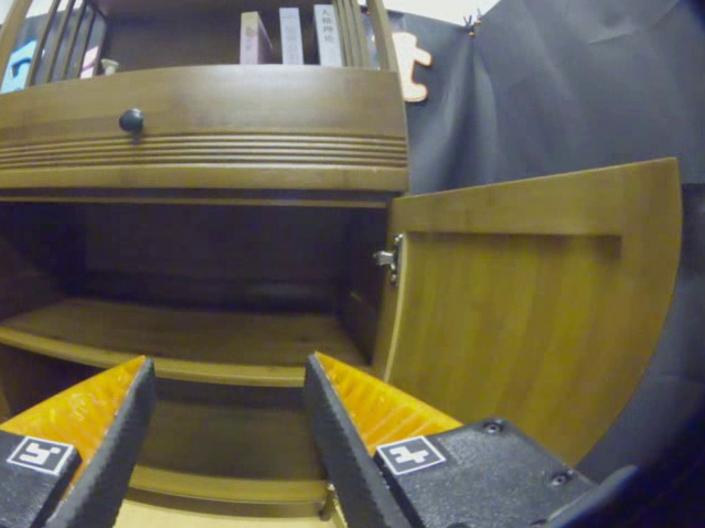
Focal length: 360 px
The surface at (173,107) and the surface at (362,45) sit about 384 millimetres from each other.
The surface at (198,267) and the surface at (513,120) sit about 1102 millimetres from each other.
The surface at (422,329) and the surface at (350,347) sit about 218 millimetres from each other.
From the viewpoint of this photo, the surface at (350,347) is 544 millimetres away.
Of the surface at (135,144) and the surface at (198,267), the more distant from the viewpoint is the surface at (198,267).
